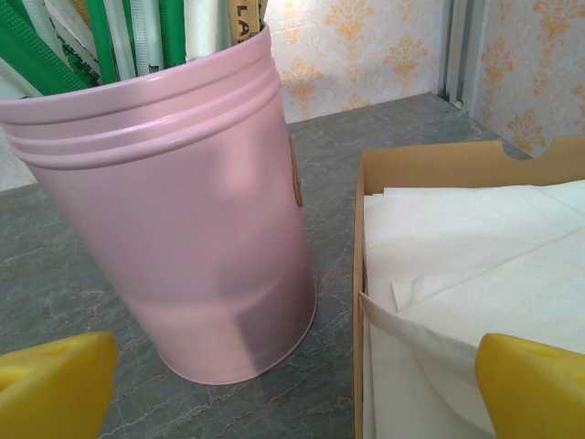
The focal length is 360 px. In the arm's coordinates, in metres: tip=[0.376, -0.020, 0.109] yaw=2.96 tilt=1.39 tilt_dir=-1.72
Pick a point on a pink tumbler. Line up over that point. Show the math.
Pink tumbler: pixel (175, 211)
Where the gripper would land: below the picture
Gap right in the picture: about -0.039 m
Gap up in the picture: about 0.046 m
Picture right, in the arm's axes = (cos(yaw), sin(yaw)) = (cos(2.96), sin(2.96)) = (-0.984, 0.181)
Picture up, in the arm's axes = (-sin(yaw), cos(yaw)) = (-0.181, -0.984)
Move = gap right * picture right + gap up * picture up = -0.039 * (-0.984, 0.181) + 0.046 * (-0.181, -0.984) = (0.030, -0.052) m
New position = tip + move = (0.376, -0.020) + (0.030, -0.052) = (0.406, -0.072) m
Distance to move = sqrt(0.030^2 + (-0.052)^2) = 0.060 m
Lined up before moving (within 0.02 m)? 0.060 >= 0.02, so no
